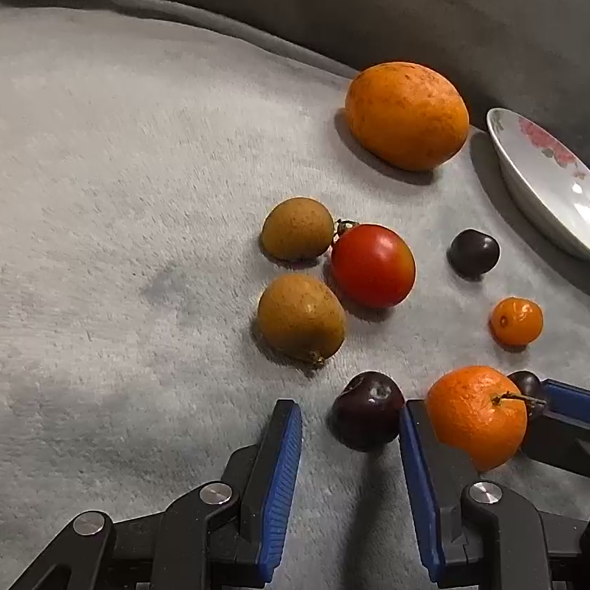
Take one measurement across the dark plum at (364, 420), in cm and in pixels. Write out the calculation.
Actual size ≈ 2.5 cm
Edge pixels: (358, 450), (375, 372)
Size in pixels = √((375 − 358)² + (450 − 372)²) = 80 px
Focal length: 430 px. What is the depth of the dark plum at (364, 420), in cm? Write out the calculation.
Distance from the camera = focal length × actual size / size in pixels = 430 × 2.5 / 80 = 13.4 cm
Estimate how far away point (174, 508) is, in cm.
7.2
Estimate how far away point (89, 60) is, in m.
0.17
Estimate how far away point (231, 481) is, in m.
0.09
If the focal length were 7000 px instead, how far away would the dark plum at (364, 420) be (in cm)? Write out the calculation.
Distance from the camera = focal length × actual size / size in pixels = 7000 × 2.5 / 80 = 218.8 cm
